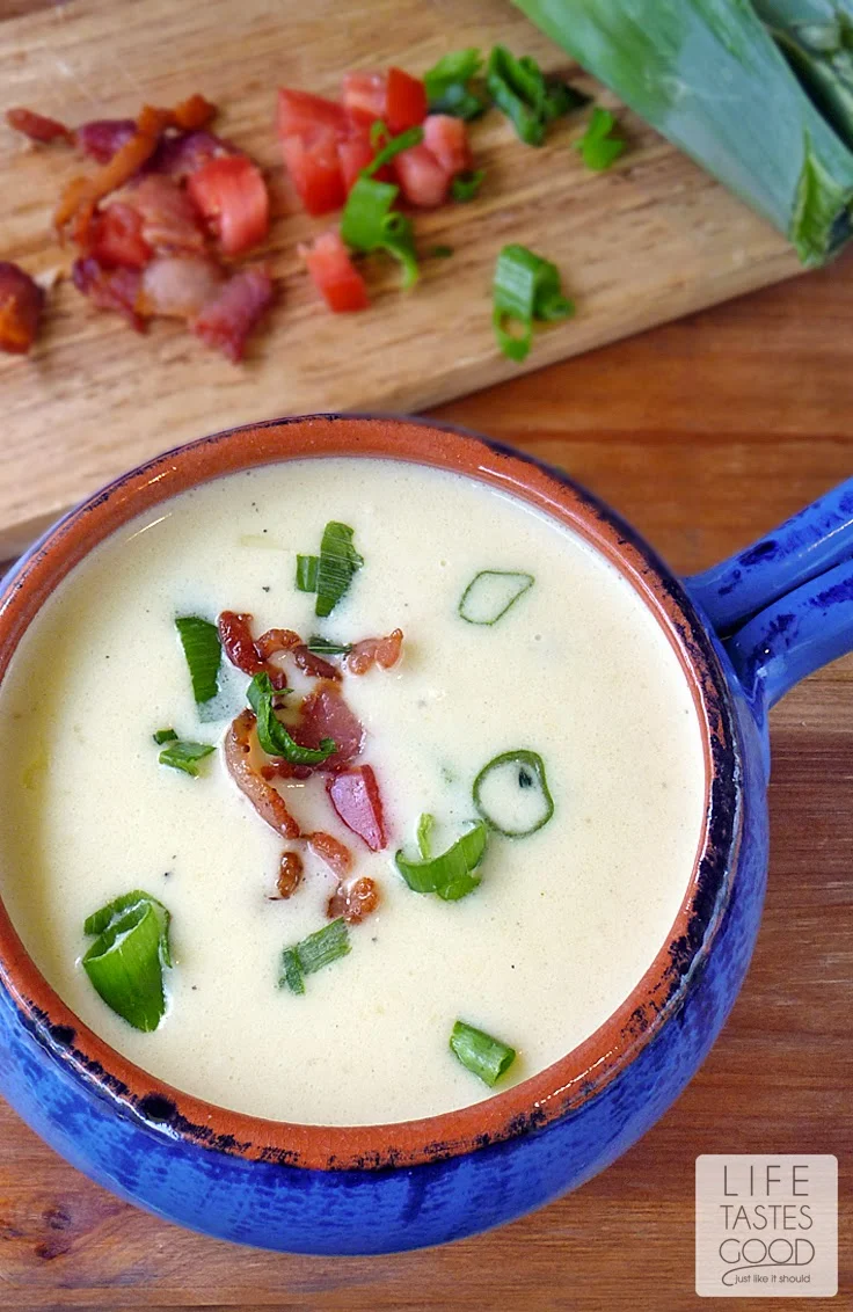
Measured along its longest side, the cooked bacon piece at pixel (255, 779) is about 1.8 cm.
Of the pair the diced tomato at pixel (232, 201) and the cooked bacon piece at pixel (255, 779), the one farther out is the diced tomato.
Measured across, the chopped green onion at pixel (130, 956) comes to 1.2 cm.
